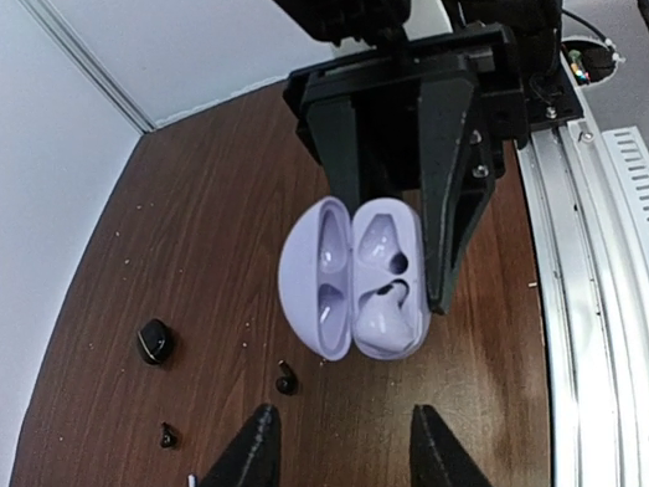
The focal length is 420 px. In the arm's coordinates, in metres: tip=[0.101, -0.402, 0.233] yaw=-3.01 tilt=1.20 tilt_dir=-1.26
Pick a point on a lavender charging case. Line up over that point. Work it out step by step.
Lavender charging case: at (339, 260)
Where the gripper would land: (472, 476)
Offset right in the picture ≈ -0.001 m
Offset up in the picture ≈ 0.049 m
Picture right, in the arm's axes = (cos(yaw), sin(yaw)) = (cos(-3.01), sin(-3.01)) = (-0.991, -0.131)
Picture up, in the arm's axes = (-sin(yaw), cos(yaw)) = (0.131, -0.991)
Move = offset right × picture right + offset up × picture up = -0.001 × (-0.991, -0.131) + 0.049 × (0.131, -0.991) = (0.007, -0.048) m
New position = tip + move = (0.101, -0.402) + (0.007, -0.048) = (0.108, -0.450) m
Distance to move = √(0.007² + (-0.048)²) = 0.049 m
Already lined up (within 0.02 m)? 0.049 ≥ 0.02, so no
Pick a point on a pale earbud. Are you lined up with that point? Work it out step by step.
Pale earbud: at (381, 326)
Where the gripper would land: (472, 476)
Offset right in the picture ≈ 0.009 m (as if seen from straight overhead; perspective puts the point's pixel left of the landing spot)
Offset up in the picture ≈ 0.028 m
Picture right, in the arm's axes = (cos(yaw), sin(yaw)) = (cos(-3.01), sin(-3.01)) = (-0.991, -0.131)
Picture up, in the arm's axes = (-sin(yaw), cos(yaw)) = (0.131, -0.991)
Move = offset right × picture right + offset up × picture up = 0.009 × (-0.991, -0.131) + 0.028 × (0.131, -0.991) = (-0.005, -0.029) m
New position = tip + move = (0.101, -0.402) + (-0.005, -0.029) = (0.096, -0.431) m
Distance to move = √((-0.005)² + (-0.029)²) = 0.029 m
Lined up (within 0.02 m)? 0.029 ≥ 0.02, so no
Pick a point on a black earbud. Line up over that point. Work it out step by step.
Black earbud: at (287, 384)
Where the gripper would land: (472, 476)
Offset right in the picture ≈ -0.146 m
Offset up in the picture ≈ 0.089 m
Picture right, in the arm's axes = (cos(yaw), sin(yaw)) = (cos(-3.01), sin(-3.01)) = (-0.991, -0.131)
Picture up, in the arm's axes = (-sin(yaw), cos(yaw)) = (0.131, -0.991)
Move = offset right × picture right + offset up × picture up = -0.146 × (-0.991, -0.131) + 0.089 × (0.131, -0.991) = (0.156, -0.069) m
New position = tip + move = (0.101, -0.402) + (0.156, -0.069) = (0.257, -0.471) m
Distance to move = √(0.156² + (-0.069)²) = 0.171 m
Already lined up (within 0.02 m)? 0.171 ≥ 0.02, so no
